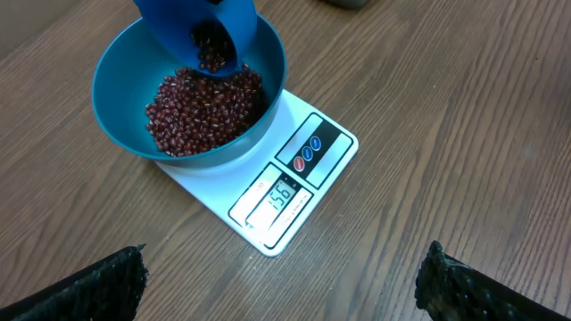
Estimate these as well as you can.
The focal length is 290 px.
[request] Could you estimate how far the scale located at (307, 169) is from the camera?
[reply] approximately 29.1 centimeters
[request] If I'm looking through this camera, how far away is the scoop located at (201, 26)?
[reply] approximately 24.4 centimeters
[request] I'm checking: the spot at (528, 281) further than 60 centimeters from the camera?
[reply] no
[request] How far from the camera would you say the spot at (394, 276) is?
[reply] approximately 26.4 centimeters
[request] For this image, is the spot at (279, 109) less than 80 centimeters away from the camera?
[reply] yes
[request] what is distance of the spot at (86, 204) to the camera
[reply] approximately 30.9 centimeters
